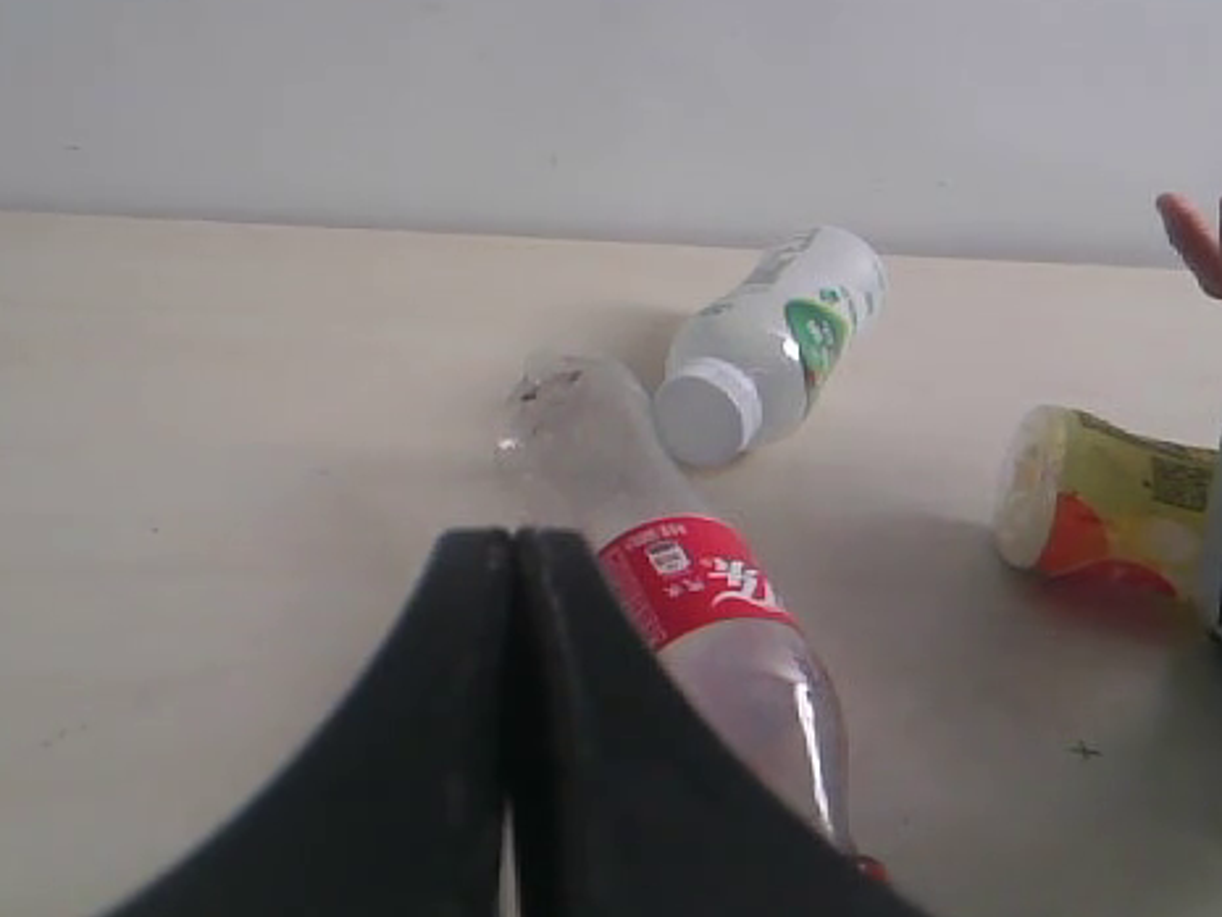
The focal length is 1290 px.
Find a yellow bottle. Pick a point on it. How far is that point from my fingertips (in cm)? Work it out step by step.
Where the fingertips would meet: pixel (527, 625), depth ≈ 12.0 cm
Yellow bottle: pixel (1110, 495), depth ≈ 46.5 cm
Ahead = object depth − fingertip depth = 46.5 − 12.0 = 34.5 cm
Right of the fingertips ≈ 21.2 cm
Down from the fingertips ≈ 4.5 cm
Total distance = √(ahead² + right² + down²) = √(34.5² + 21.2² + 4.5²) = 40.7 cm
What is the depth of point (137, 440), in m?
0.506
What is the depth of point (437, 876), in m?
0.066
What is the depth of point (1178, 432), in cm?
62.4
